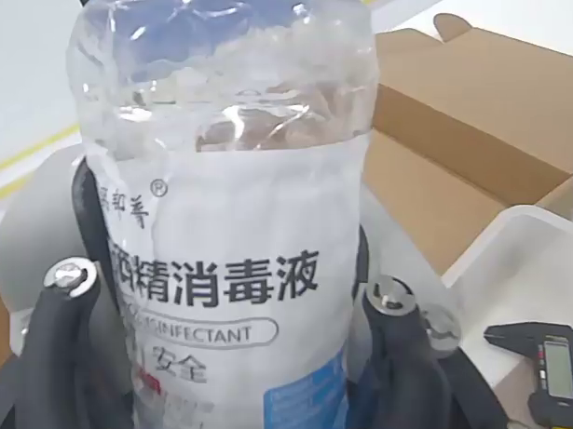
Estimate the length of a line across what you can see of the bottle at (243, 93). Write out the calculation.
Physical span ~ 6.2 cm
Edge pixels: (79, 122), (379, 71)
Span in the image = sqrt((379 - 79)**2 + (122 - 71)**2) = 304 px
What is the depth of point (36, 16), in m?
2.129
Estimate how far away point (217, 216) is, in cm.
8.1
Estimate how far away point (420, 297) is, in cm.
9.6
